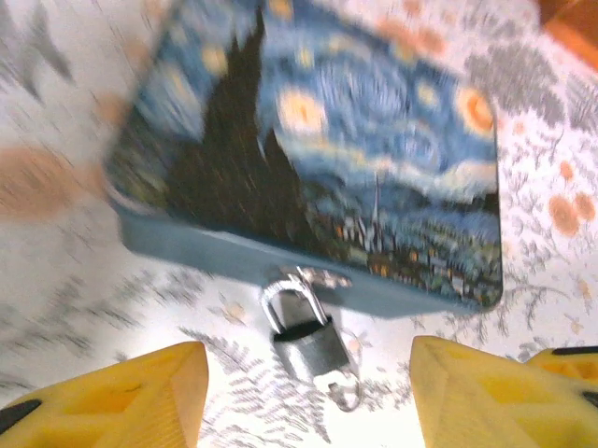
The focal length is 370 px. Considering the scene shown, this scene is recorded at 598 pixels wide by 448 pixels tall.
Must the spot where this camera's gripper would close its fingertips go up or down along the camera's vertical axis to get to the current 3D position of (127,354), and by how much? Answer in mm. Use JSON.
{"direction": "down", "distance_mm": 25}

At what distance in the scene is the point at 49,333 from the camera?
0.156 metres

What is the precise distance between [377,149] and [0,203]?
0.172 m

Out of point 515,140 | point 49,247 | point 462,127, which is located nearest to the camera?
point 49,247

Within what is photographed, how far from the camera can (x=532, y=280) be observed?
0.949 feet

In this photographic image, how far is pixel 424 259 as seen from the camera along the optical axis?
154 millimetres

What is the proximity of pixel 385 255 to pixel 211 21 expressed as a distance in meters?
0.118

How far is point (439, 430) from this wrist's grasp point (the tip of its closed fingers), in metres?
0.034

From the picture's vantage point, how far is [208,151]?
0.425ft

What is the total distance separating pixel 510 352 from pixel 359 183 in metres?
0.196

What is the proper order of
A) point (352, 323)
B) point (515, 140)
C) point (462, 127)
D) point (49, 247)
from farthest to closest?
point (515, 140), point (352, 323), point (462, 127), point (49, 247)

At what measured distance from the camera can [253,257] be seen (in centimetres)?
14.3

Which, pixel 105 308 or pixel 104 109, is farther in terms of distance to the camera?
pixel 104 109

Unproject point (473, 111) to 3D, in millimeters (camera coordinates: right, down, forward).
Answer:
(94, -62, 199)

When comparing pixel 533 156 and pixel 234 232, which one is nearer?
pixel 234 232

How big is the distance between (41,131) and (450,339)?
26.6 centimetres

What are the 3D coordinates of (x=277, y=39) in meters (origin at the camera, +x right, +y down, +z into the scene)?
(-0.011, -0.081, 0.158)

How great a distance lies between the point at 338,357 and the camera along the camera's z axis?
177 millimetres

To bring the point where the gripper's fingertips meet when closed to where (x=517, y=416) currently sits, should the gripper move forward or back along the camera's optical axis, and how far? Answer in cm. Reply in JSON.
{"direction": "back", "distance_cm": 3.6}

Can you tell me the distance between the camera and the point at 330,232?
0.139 m

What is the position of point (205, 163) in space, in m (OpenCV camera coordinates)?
(-0.034, -0.021, 0.127)

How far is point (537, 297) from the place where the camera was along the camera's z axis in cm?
28.6

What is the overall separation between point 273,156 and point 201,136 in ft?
0.089

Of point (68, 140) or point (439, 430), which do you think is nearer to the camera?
point (439, 430)

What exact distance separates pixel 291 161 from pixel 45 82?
145mm

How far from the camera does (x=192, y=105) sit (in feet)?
0.434

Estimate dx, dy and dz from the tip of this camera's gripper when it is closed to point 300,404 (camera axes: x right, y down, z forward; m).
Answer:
(-0.003, 0.060, 0.095)
